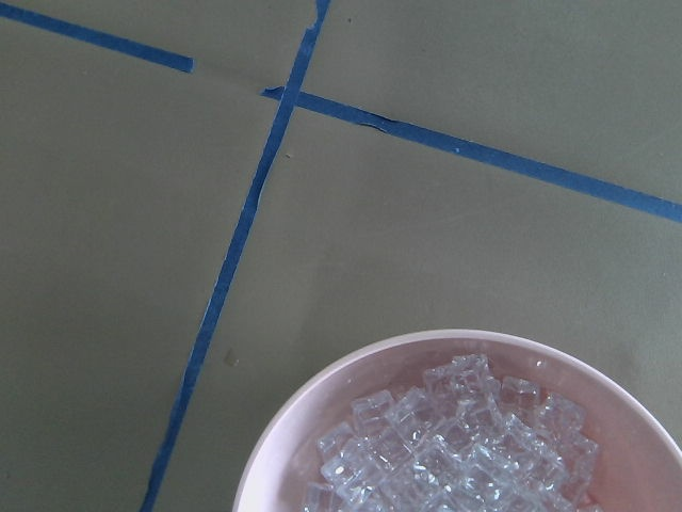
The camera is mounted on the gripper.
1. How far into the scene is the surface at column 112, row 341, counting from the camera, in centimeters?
33.5 centimeters
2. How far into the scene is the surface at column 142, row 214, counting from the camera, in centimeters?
33.5 centimeters
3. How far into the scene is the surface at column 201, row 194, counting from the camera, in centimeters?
33.0 centimeters
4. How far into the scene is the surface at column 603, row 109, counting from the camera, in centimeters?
29.5 centimeters
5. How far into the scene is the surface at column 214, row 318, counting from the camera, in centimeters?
32.5 centimeters
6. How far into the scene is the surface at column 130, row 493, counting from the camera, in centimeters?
32.9 centimeters
